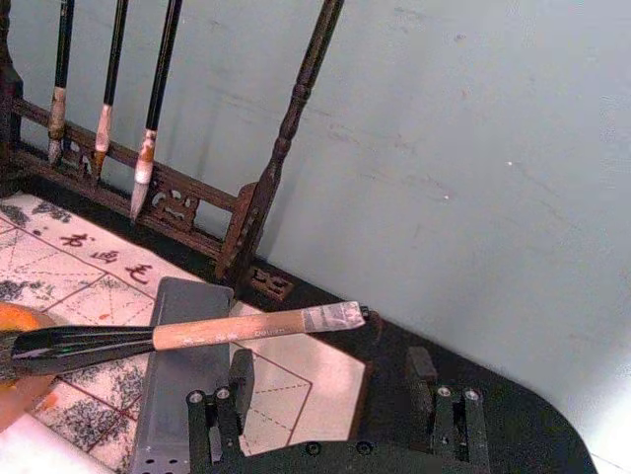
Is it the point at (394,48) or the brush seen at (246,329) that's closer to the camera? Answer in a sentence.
Pretty sure it's the brush seen at (246,329).
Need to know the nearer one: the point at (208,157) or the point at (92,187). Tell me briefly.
The point at (92,187), I think.
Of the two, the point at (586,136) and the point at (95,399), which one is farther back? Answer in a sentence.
The point at (586,136) is deeper.
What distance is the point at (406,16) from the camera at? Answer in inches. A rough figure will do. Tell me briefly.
Depth: 13 inches.
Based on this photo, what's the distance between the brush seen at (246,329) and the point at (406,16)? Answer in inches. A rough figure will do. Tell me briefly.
Around 12 inches.
